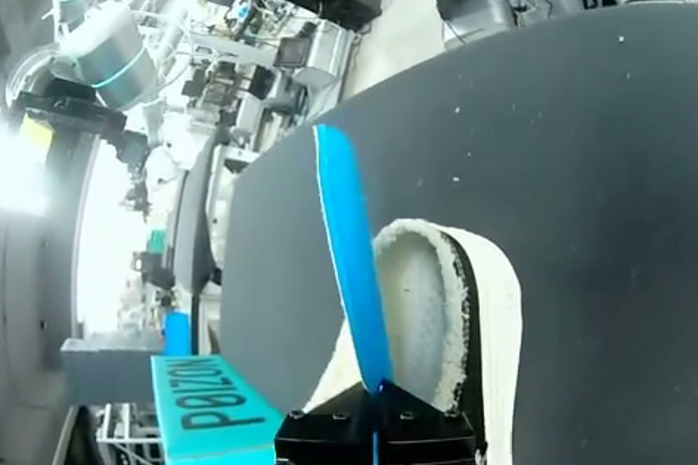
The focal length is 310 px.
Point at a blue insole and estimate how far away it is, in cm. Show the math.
Position in the image: (346, 253)
Edge pixels: (332, 261), (374, 254)
Apparent size = √((374 − 332)² + (261 − 254)²) = 43 px
True size ≈ 1.5 cm
Depth = focal length × true size ÷ apparent size = 310 × 1.5 ÷ 43 = 10.8 cm
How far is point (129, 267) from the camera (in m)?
3.931
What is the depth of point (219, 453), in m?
0.241
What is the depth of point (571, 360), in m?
0.126
